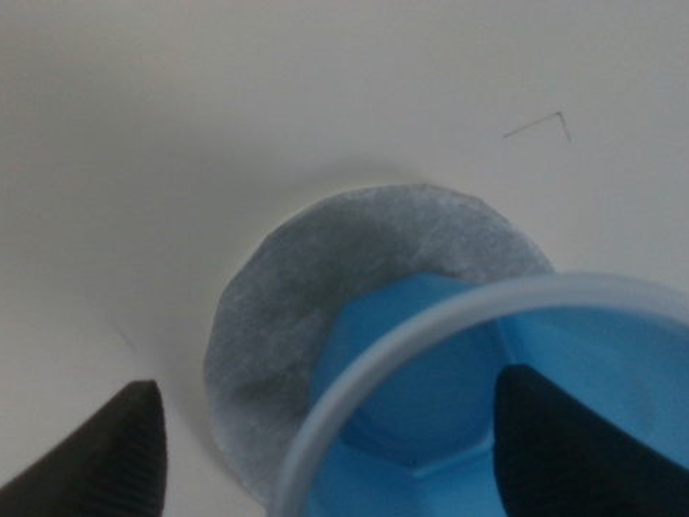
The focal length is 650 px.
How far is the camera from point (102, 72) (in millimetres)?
139

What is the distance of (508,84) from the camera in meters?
0.153

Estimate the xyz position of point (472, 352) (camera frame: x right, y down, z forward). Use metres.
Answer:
(0.031, 0.023, 0.159)

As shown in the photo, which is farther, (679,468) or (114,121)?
(114,121)

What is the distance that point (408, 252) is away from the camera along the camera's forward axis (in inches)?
5.82

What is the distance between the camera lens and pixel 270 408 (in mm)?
149

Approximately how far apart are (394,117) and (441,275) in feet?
0.125

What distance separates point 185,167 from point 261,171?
17 mm

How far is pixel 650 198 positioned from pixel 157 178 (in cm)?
11.7

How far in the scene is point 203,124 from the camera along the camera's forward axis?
0.143 metres

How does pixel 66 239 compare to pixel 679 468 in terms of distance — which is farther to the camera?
pixel 66 239

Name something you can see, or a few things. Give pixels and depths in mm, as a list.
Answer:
- mat (286, 316): 146 mm
- cup (431, 376): 157 mm

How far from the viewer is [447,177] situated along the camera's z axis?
151mm

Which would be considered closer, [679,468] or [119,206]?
[679,468]

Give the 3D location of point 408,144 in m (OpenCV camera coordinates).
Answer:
(0.015, -0.026, 0.150)

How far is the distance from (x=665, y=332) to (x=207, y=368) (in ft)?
0.373

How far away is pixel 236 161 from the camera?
14.5cm

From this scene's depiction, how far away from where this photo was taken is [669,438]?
0.171 metres
